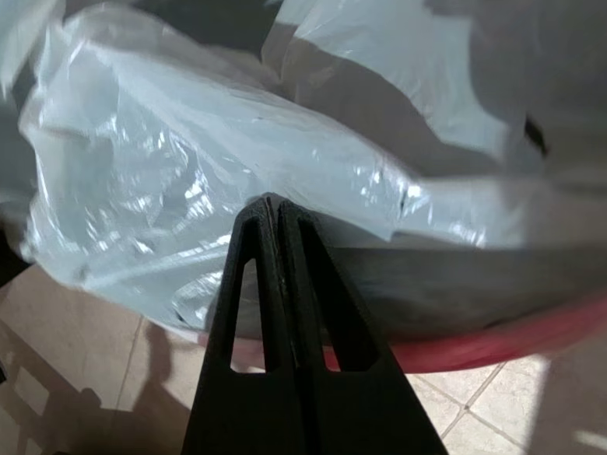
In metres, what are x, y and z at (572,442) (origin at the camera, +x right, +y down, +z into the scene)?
(0.188, 0.152, 0.375)

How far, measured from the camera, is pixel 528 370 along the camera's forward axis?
0.375m

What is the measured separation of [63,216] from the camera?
15.1cm

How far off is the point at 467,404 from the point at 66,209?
1.155ft

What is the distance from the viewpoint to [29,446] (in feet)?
2.492

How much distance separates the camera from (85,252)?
15.4 cm

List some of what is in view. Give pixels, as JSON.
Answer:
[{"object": "new bag", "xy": [173, 188]}]

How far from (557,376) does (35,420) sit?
2.366ft

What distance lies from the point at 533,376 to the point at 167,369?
0.361m

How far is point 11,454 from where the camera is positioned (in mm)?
802

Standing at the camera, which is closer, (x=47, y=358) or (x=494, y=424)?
(x=494, y=424)

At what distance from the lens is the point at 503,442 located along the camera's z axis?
397mm

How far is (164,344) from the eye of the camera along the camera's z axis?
21.06 inches

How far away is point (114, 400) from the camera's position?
24.10 inches

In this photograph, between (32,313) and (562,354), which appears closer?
(562,354)

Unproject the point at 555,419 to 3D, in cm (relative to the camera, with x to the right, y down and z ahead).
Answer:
(17.6, 13.6, 37.6)

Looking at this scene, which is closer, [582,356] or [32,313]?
[582,356]

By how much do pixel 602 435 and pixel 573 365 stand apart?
54 millimetres
